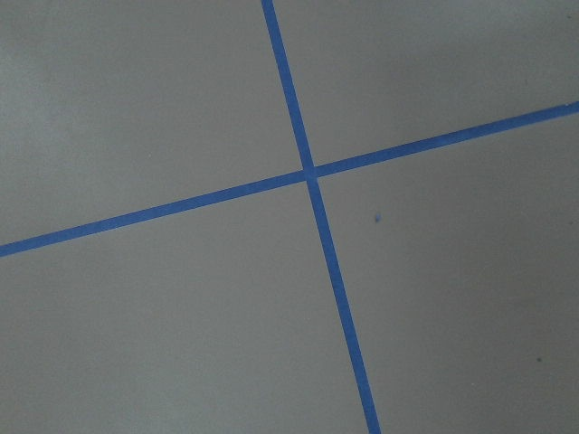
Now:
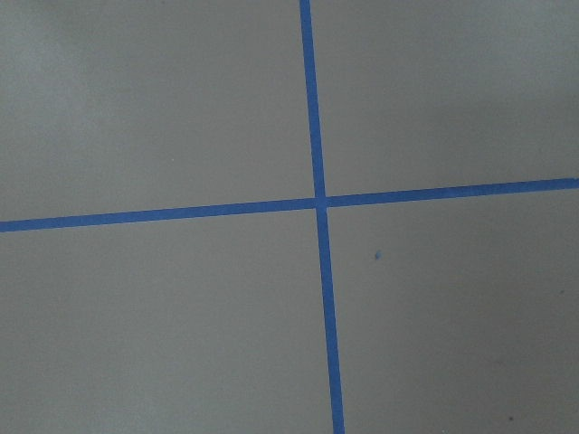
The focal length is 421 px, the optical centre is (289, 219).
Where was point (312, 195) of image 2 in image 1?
[300, 168]
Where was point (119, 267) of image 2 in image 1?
[115, 275]
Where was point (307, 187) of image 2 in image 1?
[293, 160]
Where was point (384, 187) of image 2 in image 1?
[372, 147]
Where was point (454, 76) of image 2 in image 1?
[426, 19]
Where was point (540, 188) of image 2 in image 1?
[533, 120]
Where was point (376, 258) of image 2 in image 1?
[376, 221]
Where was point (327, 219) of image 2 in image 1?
[319, 190]
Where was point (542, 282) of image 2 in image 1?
[549, 217]
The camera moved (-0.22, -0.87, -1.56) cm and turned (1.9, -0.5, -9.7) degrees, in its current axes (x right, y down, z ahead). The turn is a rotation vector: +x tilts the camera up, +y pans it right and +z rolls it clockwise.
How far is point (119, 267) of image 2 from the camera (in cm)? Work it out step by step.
Match in image 1: (115, 275)
Lens distortion: small
With the camera's turn undone = (115, 275) rotated by (-1.9, 0.5, 9.7) degrees = (111, 259)
Disparity in x = 111 − 119 = -8 px, too small to triangulate
Depth ≈ 39.6 cm
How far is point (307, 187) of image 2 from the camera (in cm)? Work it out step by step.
Match in image 1: (293, 160)
Lens distortion: small
With the camera's turn undone = (293, 160) rotated by (-1.9, 0.5, 9.7) degrees = (305, 176)
Disparity in y = 176 − 187 = -11 px
Pixels from centre = 176 − 219 = -43 px
Depth = (focal length × move down − pixels from centre × move ahead) / disparity = (421 × (-0.87) − (-43) × (-1.56)) / (-11) = (-366.27 − 67.08) / (-11) = -433.35 / (-11) = 39.4 cm
